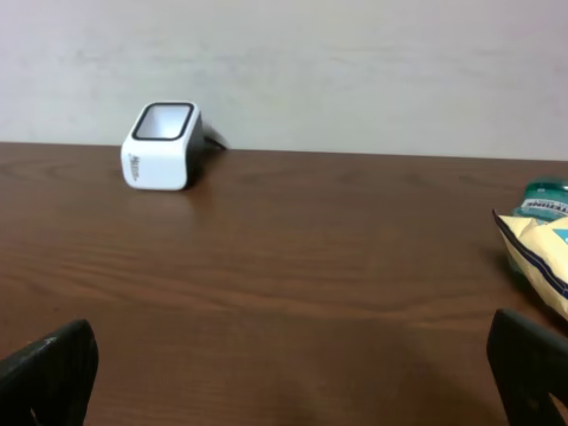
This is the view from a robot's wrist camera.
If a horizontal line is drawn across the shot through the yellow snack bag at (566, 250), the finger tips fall below it.
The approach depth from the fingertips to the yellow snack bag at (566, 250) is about 16 centimetres.
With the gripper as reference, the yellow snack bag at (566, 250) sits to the right.
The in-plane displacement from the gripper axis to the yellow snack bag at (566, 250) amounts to 20 centimetres right and 6 centimetres down.
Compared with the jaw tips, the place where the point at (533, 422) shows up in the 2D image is lower.
